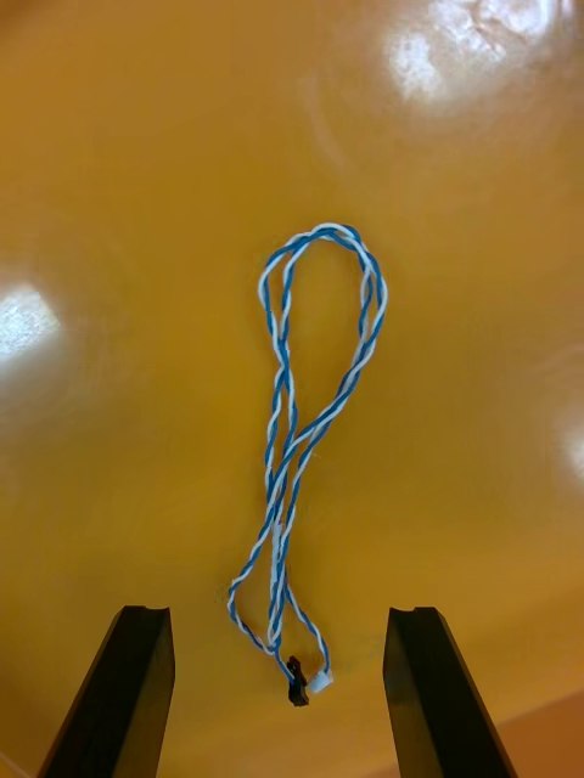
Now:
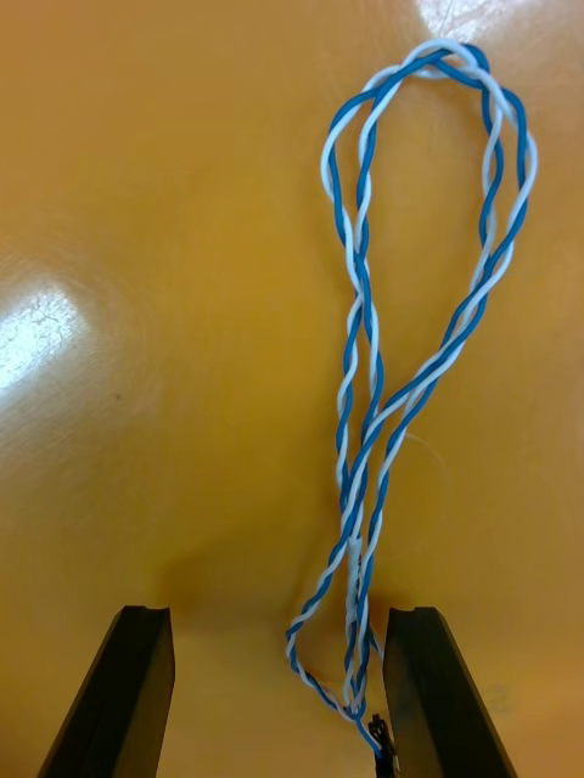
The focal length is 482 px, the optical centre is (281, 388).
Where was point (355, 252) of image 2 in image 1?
[279, 338]
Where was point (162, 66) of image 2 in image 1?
[161, 220]
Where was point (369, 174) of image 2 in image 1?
[289, 292]
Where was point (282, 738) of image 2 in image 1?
[223, 672]
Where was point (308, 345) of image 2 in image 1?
[248, 394]
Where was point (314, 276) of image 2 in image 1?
[253, 351]
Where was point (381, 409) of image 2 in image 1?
[295, 437]
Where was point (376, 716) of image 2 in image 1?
[292, 657]
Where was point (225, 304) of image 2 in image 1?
[195, 365]
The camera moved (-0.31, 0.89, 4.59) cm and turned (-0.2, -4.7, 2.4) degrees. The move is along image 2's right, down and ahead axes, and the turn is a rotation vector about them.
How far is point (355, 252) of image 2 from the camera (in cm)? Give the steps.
Match in image 1: (279, 338)
Lens distortion: small
Without the rotation = (279, 338) rotated by (0.2, 4.7, -2.4) degrees = (316, 335)
Disparity in y = 335 - 252 = 83 px
Pixels from centre = 335 - 388 = -53 px
Depth = (focal length * move down - pixels from centre * move ahead) / disparity = (482 * 0.89 - (-53) * 4.59) / 83 = (428.98 - (-243.27)) / 83 = 672.25 / 83 = 8.1 cm
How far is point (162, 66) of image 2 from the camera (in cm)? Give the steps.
Match in image 1: (161, 220)
Lens distortion: too large to triangulate
Estimated depth ~ 7.2 cm
